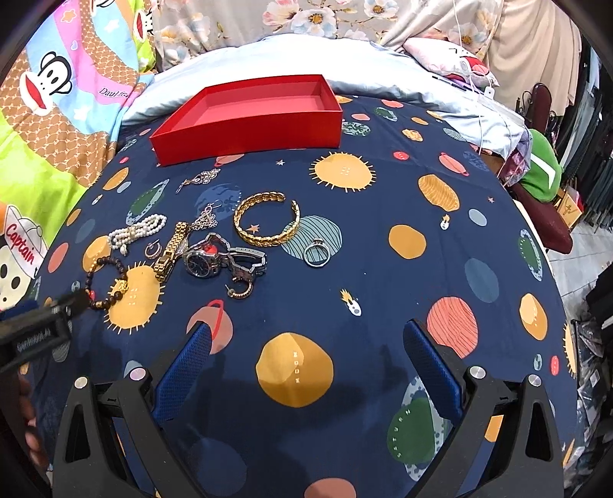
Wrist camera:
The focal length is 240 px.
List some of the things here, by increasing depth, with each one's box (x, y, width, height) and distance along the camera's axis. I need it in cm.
1. brown bead bracelet: [85, 256, 43, 54], 15.1 cm
2. gold wristwatch: [153, 222, 38, 61], 16.4 cm
3. white pearl bracelet: [108, 214, 59, 42], 18.3 cm
4. gold bracelet: [233, 192, 67, 55], 21.1 cm
5. silver chain necklace: [175, 168, 45, 26], 24.0 cm
6. red box: [150, 75, 193, 91], 25.6 cm

